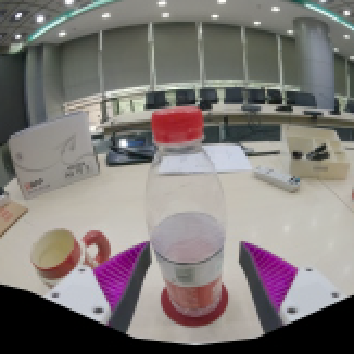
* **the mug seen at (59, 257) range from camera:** 17.8 centimeters
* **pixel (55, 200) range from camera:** 48.1 centimeters
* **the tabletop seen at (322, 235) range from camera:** 26.1 centimeters
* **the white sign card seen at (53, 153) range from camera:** 50.6 centimeters
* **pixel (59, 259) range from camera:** 17.4 centimeters
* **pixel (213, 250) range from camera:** 13.1 centimeters
